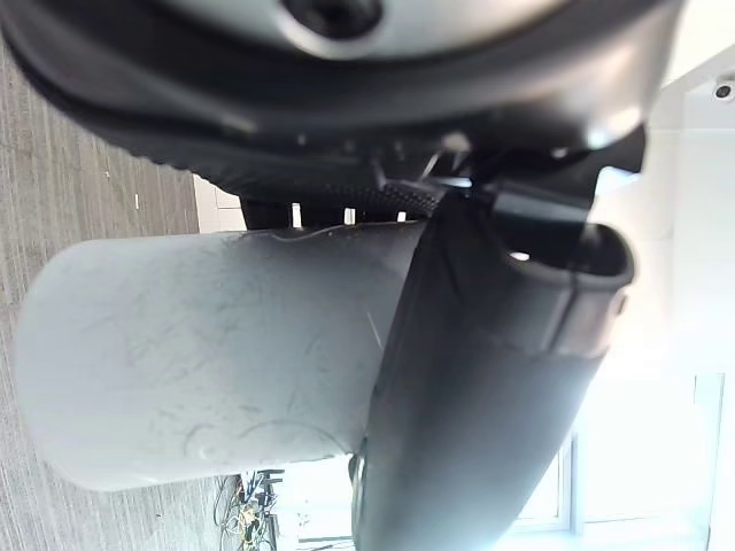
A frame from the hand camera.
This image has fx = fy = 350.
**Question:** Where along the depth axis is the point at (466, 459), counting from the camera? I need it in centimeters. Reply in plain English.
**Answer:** That's 6.7 cm.

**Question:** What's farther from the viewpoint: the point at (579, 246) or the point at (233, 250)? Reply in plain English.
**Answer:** The point at (233, 250), I'd say.

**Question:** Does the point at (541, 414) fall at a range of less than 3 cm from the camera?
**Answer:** No

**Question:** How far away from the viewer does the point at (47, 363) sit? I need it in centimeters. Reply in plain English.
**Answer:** I'd say 8.7 cm.

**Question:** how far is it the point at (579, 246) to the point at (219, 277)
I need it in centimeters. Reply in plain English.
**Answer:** ~8.6 cm

